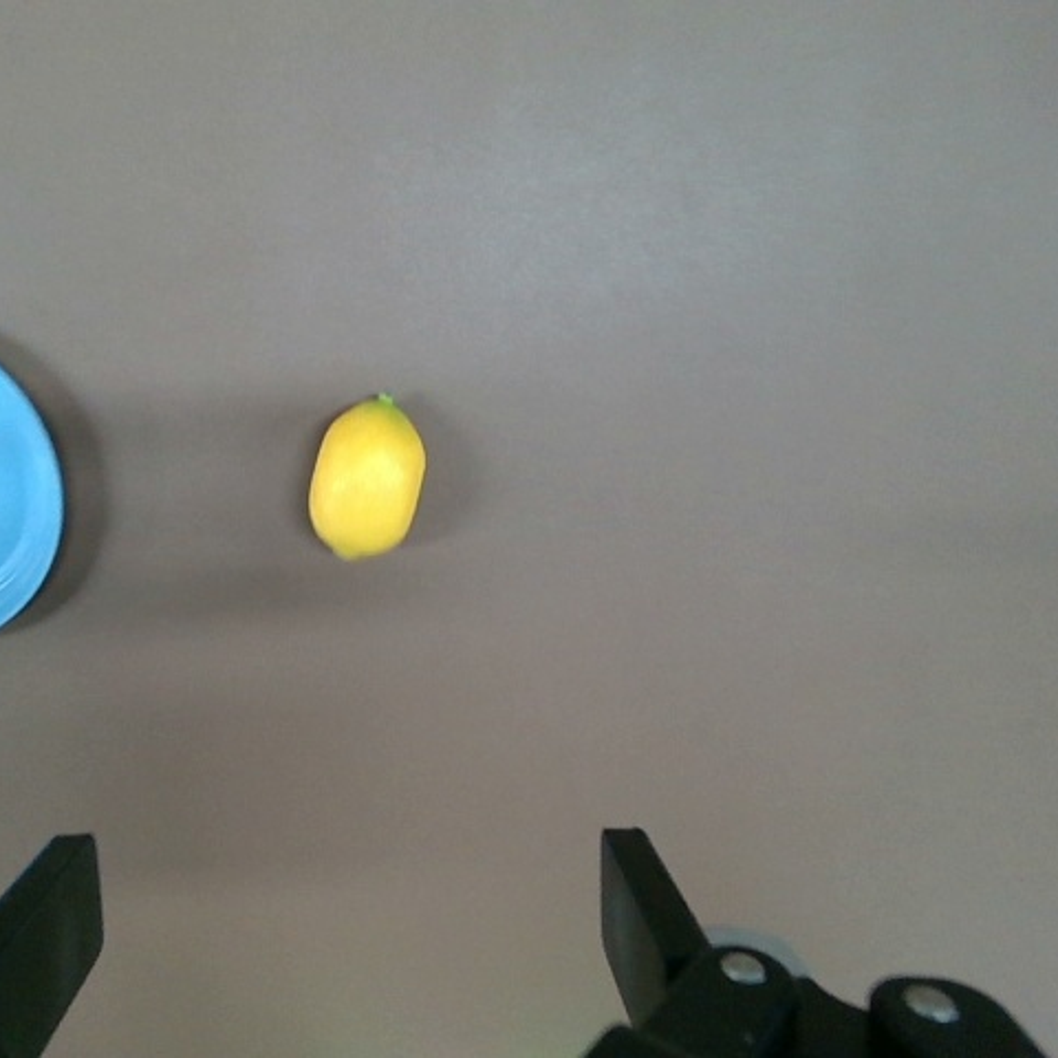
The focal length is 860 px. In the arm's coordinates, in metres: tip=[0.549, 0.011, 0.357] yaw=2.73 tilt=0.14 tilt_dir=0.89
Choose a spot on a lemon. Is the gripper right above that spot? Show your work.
Lemon: at (366, 483)
Going straight down, the gripper lands at: (403, 505)
Offset right in the picture ≈ -0.019 m
Offset up in the picture ≈ 0.013 m
Picture right, in the arm's axes = (cos(yaw), sin(yaw)) = (cos(2.73), sin(2.73)) = (-0.916, 0.400)
Picture up, in the arm's axes = (-sin(yaw), cos(yaw)) = (-0.400, -0.916)
Move = offset right · picture right + offset up · picture up = -0.019 · (-0.916, 0.400) + 0.013 · (-0.400, -0.916) = (0.012, -0.020) m
Target = tip + move = (0.549, 0.011) + (0.012, -0.020) = (0.561, -0.009) m
Distance to move = √(0.012² + (-0.020)²) = 0.023 m
Lined up (within 0.02 m)? 0.023 ≥ 0.02, so no
